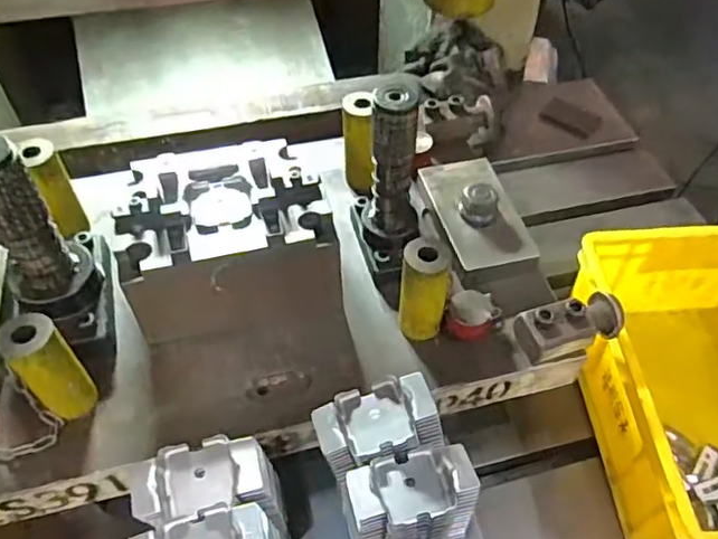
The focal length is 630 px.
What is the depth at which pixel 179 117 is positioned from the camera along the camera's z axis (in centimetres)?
91.0

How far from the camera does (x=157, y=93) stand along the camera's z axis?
48.05 inches

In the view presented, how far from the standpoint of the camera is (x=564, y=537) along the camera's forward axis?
58.6cm

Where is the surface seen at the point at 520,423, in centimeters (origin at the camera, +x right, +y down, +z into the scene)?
(17.8, 16.9, 66.4)

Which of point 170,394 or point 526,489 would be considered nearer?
point 170,394

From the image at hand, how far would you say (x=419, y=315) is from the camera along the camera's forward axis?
1.812 feet

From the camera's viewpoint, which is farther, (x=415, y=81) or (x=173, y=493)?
(x=415, y=81)

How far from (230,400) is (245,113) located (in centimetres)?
50.6

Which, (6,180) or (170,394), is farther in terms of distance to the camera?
(170,394)

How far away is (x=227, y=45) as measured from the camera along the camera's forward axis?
128.9 cm

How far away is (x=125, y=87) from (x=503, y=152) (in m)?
0.713

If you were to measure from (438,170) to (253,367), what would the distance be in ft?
0.981

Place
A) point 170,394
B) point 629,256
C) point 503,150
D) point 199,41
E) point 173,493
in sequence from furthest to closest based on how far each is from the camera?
point 199,41 > point 503,150 > point 629,256 > point 170,394 > point 173,493

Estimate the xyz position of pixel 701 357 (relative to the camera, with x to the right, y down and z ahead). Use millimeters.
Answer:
(412, 106, 726)

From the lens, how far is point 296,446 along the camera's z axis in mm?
544

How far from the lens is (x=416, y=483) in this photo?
0.445 metres

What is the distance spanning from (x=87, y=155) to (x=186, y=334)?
0.430 metres

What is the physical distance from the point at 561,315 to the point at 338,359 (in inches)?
8.04

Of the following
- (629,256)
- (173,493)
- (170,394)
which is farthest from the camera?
(629,256)

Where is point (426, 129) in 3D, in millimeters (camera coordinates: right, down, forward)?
(79, -156, 735)

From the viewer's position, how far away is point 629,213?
92.6 cm

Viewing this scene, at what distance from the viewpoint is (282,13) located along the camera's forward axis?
1.320 metres

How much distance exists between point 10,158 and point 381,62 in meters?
0.904
